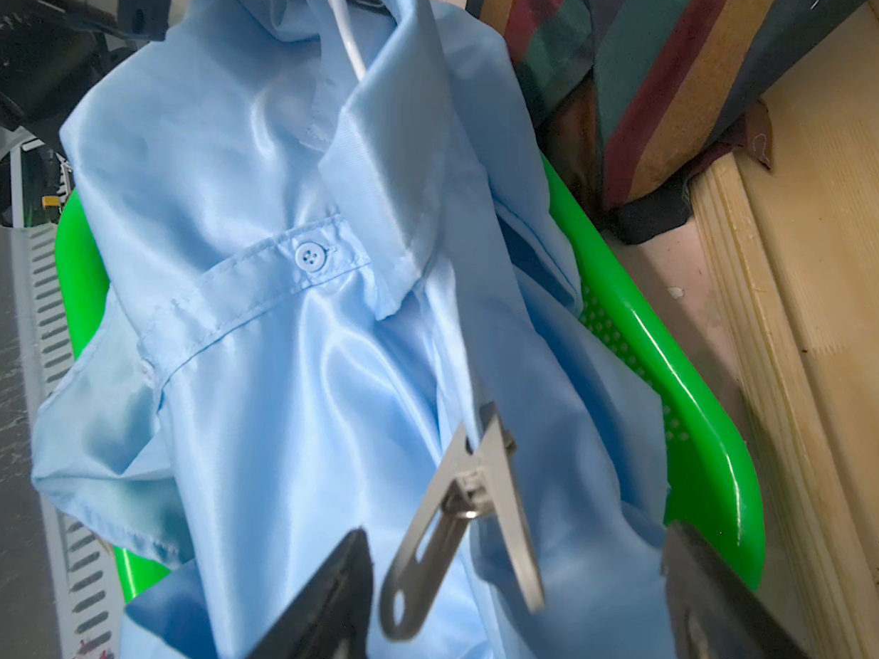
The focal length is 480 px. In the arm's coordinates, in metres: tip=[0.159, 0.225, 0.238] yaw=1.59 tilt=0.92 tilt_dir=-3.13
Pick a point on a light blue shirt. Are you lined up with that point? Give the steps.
Light blue shirt: pixel (275, 348)
Where the gripper would land if lowered straight down: (505, 530)
Gap right in the picture: about -0.092 m
Gap up in the picture: about 0.061 m
Picture right, in the arm's axes = (cos(yaw), sin(yaw)) = (cos(1.59), sin(1.59)) = (-0.019, 1.000)
Picture up, in the arm's axes = (-sin(yaw), cos(yaw)) = (-1.000, -0.019)
Move = gap right * picture right + gap up * picture up = -0.092 * (-0.019, 1.000) + 0.061 * (-1.000, -0.019) = (-0.059, -0.093) m
Target = tip + move = (0.159, 0.225) + (-0.059, -0.093) = (0.100, 0.132) m
Distance to move = sqrt((-0.059)^2 + (-0.093)^2) = 0.110 m
Lined up (within 0.02 m)? 0.110 >= 0.02, so no
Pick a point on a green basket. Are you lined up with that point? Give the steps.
Green basket: pixel (704, 422)
Where the gripper would land if lowered straight down: (505, 530)
Gap right in the picture: about 0.095 m
Gap up in the picture: about 0.046 m
Picture right, in the arm's axes = (cos(yaw), sin(yaw)) = (cos(1.59), sin(1.59)) = (-0.019, 1.000)
Picture up, in the arm's axes = (-sin(yaw), cos(yaw)) = (-1.000, -0.019)
Move = gap right * picture right + gap up * picture up = 0.095 * (-0.019, 1.000) + 0.046 * (-1.000, -0.019) = (-0.048, 0.094) m
Target = tip + move = (0.159, 0.225) + (-0.048, 0.094) = (0.111, 0.319) m
Distance to move = sqrt((-0.048)^2 + 0.094^2) = 0.106 m
Lined up (within 0.02 m)? 0.106 >= 0.02, so no
